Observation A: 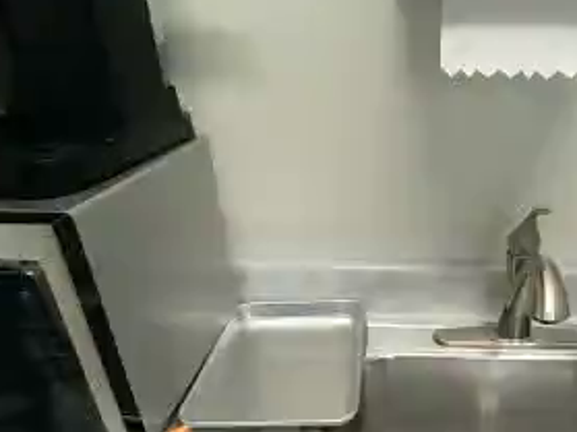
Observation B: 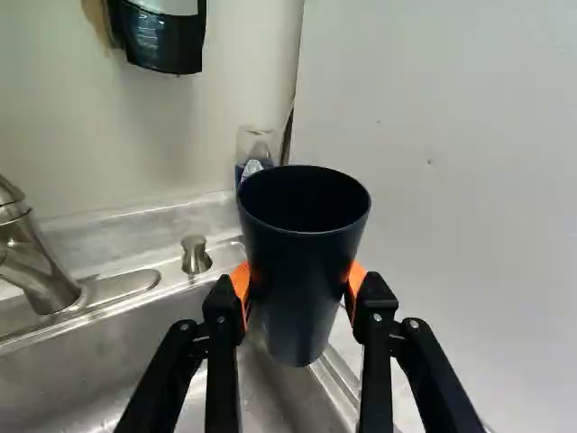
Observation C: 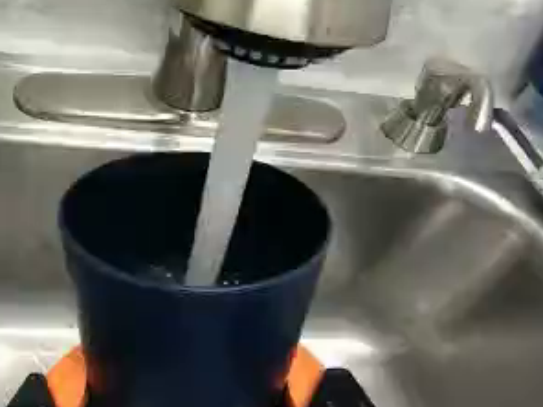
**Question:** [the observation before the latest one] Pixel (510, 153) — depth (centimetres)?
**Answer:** 18.7 cm

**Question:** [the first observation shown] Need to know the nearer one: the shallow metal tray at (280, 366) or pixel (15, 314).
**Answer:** pixel (15, 314)

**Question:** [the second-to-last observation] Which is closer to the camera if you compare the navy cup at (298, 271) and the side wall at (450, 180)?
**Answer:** the navy cup

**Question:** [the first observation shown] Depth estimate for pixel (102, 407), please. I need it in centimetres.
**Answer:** 53.3 cm

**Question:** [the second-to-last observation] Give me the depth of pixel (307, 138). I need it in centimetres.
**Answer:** 40.6 cm

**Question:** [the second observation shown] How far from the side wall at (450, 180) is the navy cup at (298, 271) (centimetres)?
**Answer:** 21.1 cm

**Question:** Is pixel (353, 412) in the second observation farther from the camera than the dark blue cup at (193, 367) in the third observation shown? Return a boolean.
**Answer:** true

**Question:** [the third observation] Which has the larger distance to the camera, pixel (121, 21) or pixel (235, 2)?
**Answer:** pixel (121, 21)

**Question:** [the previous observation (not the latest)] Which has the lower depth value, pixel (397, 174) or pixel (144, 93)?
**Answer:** pixel (397, 174)

